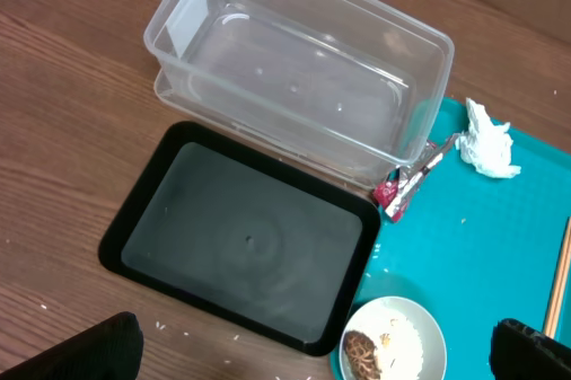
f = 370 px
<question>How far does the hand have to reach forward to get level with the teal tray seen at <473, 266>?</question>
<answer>12.8 in</answer>
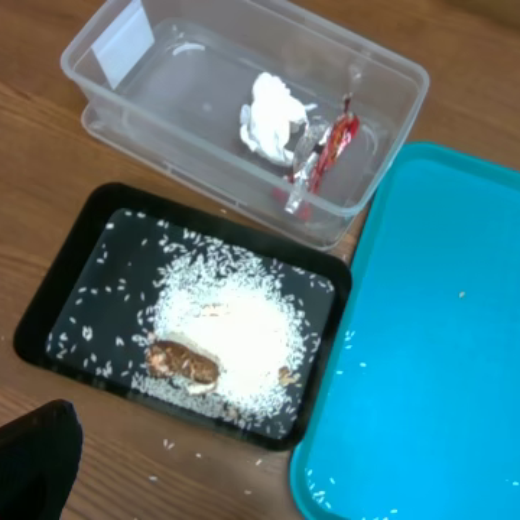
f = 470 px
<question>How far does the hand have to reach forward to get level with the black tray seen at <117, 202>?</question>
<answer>15.3 in</answer>
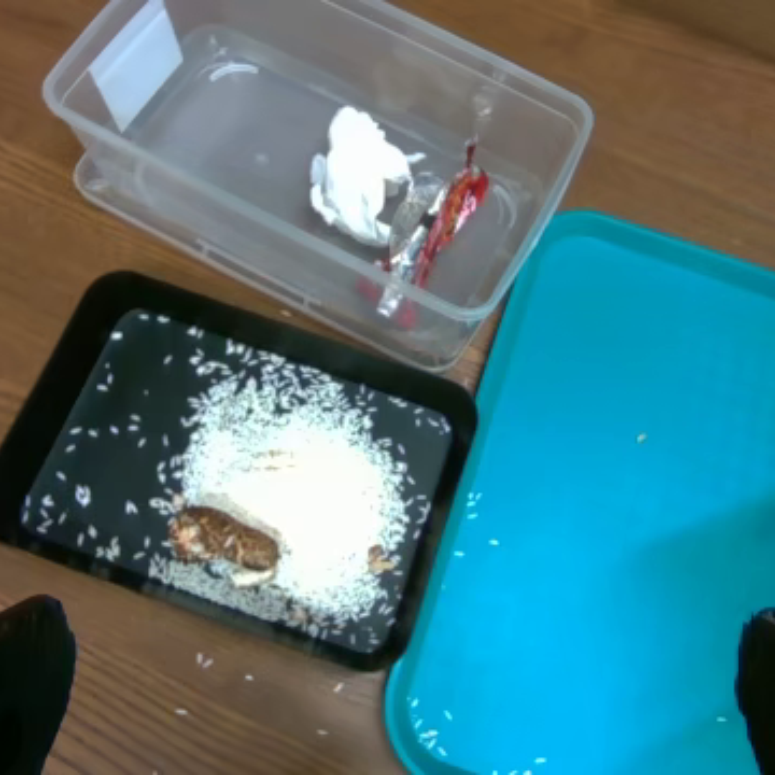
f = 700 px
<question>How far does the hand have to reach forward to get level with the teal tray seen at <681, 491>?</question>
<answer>13.0 in</answer>
